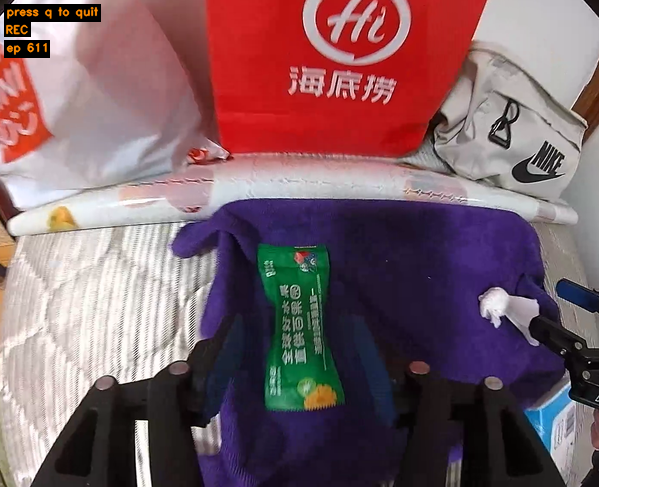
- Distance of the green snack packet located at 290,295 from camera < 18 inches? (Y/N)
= Y.
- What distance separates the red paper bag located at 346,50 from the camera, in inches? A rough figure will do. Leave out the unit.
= 7
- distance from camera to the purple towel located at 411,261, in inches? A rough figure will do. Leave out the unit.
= 9
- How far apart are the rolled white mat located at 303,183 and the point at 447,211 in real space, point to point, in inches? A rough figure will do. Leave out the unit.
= 5
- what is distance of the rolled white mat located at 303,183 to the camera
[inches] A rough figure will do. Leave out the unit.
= 8
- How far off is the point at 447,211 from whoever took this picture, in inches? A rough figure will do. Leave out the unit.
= 9
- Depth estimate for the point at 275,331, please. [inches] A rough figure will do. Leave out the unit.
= 7
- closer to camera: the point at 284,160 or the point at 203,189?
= point at 203,189
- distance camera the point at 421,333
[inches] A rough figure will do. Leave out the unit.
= 8
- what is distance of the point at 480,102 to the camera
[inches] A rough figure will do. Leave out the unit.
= 9
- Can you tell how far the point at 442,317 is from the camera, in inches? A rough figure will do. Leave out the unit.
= 8
